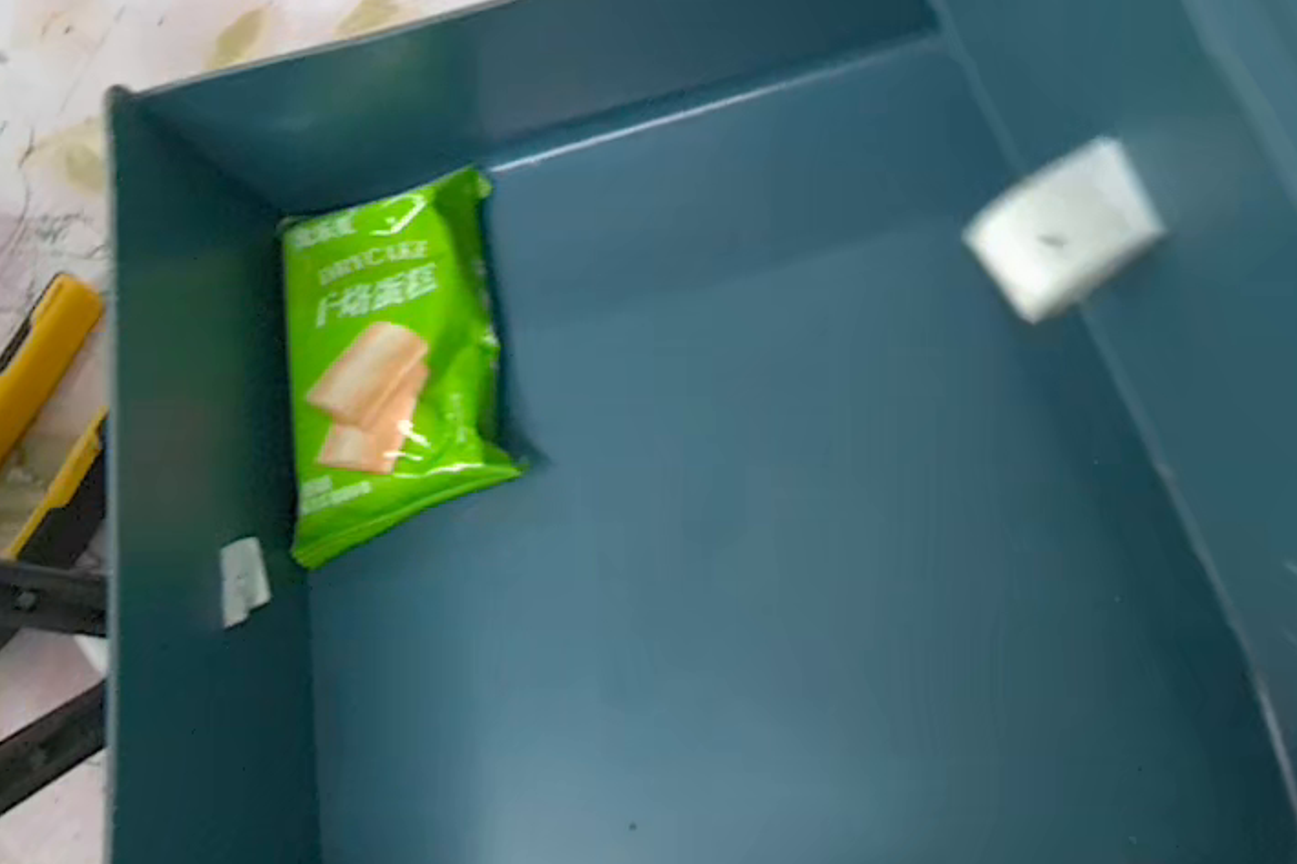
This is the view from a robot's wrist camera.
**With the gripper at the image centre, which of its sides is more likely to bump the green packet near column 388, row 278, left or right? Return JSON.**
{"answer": "left"}

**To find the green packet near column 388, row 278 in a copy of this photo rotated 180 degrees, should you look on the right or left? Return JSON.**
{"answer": "right"}

